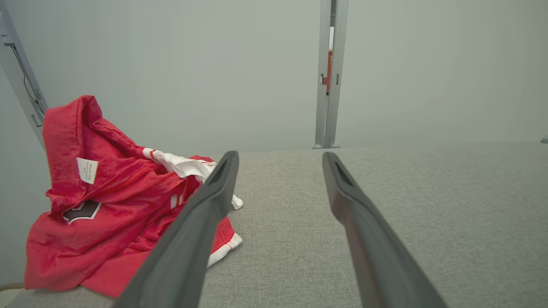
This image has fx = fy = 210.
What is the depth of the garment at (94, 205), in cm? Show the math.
True size ≈ 18.2 cm
Opposite edges: (50, 289), (130, 139)
Apparent size = √((130 − 50)² + (289 − 139)²) = 170 px
Distance = focal length × true size / apparent size = 210 × 18.2 / 170 = 22.5 cm
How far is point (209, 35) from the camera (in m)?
0.635
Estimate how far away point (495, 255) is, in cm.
22.1
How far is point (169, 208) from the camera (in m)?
0.277
